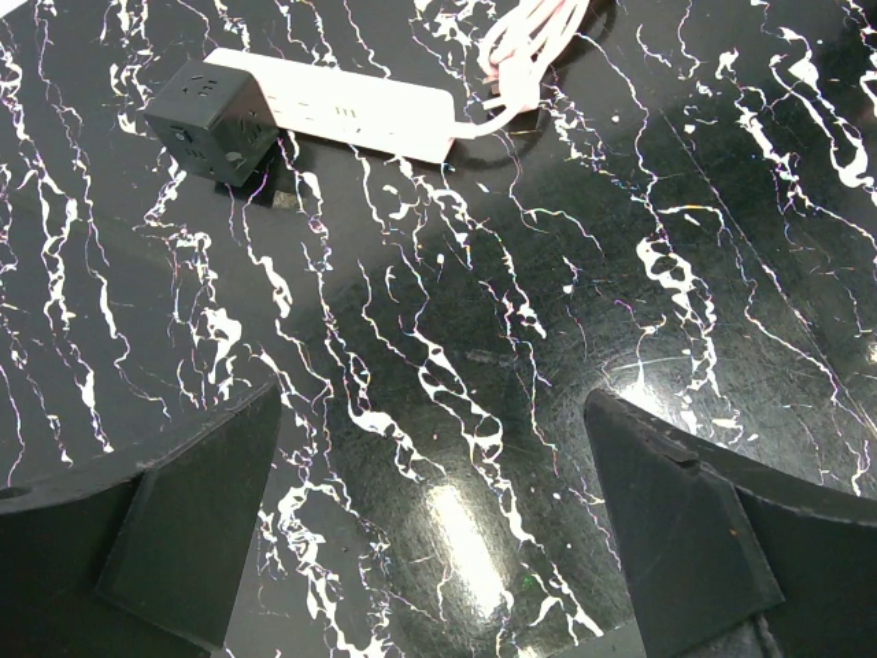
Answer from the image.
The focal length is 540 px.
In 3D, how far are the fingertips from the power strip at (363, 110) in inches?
11.2 inches.
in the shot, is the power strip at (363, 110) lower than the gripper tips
No.
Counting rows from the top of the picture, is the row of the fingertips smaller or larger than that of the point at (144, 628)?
Smaller.
